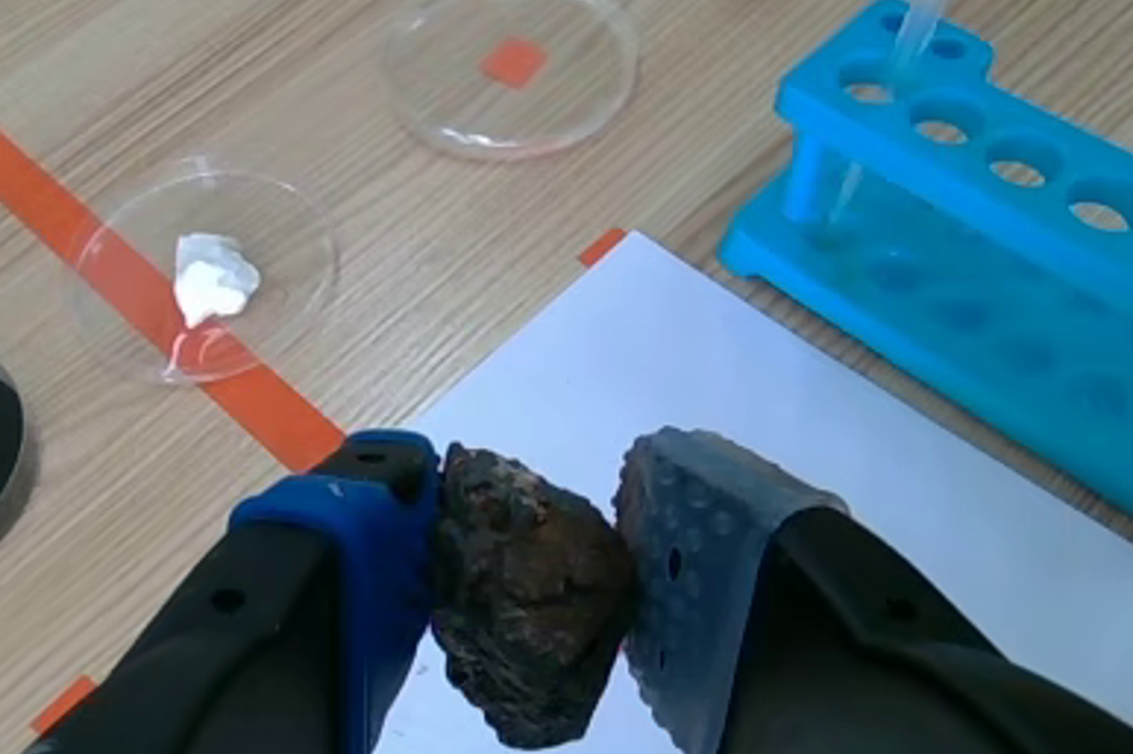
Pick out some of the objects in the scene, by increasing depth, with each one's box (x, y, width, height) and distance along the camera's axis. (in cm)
- white rock: [173, 235, 88, 94]; 36.8 cm
- clear petri dish: [68, 158, 270, 226]; 38.8 cm

